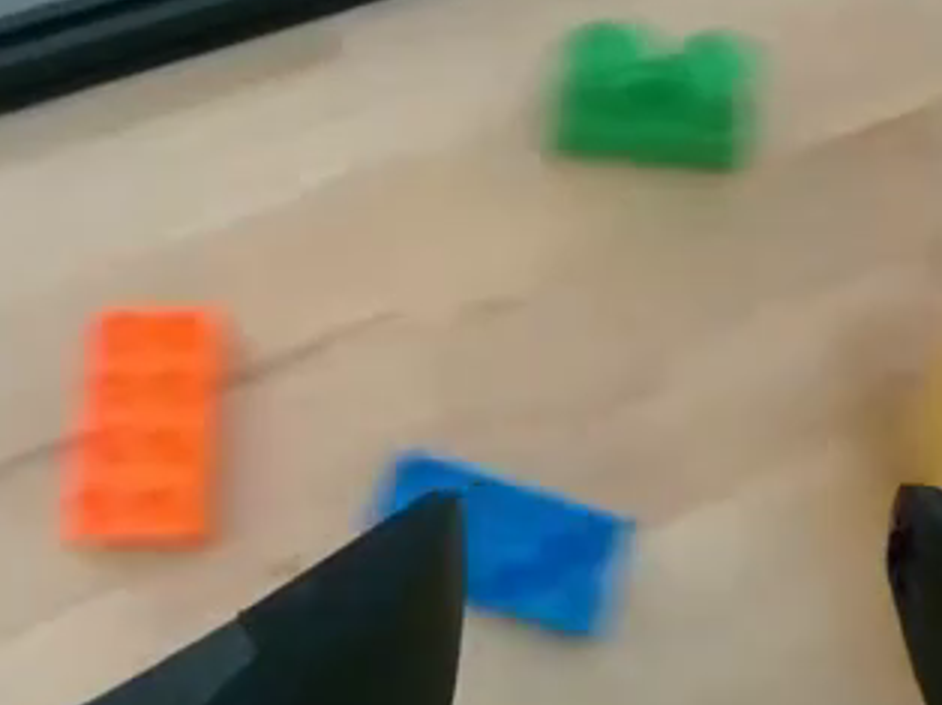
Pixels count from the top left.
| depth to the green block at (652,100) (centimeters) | 30.6 |
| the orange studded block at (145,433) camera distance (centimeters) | 26.0 |
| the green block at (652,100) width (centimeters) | 4.1 |
